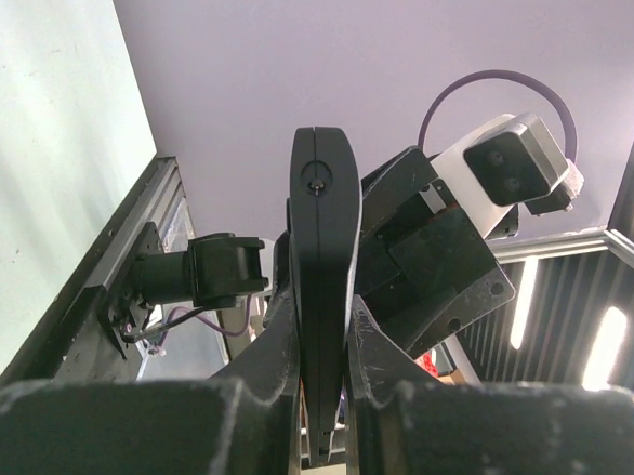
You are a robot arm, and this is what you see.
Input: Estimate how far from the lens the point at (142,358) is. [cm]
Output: 51.0 cm.
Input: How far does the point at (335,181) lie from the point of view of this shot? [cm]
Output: 8.1 cm.
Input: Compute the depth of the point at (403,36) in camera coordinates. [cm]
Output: 69.0 cm.
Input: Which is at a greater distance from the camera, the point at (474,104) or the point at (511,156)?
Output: The point at (474,104).
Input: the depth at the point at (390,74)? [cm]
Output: 72.1 cm.
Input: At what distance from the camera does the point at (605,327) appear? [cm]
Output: 234.6 cm.
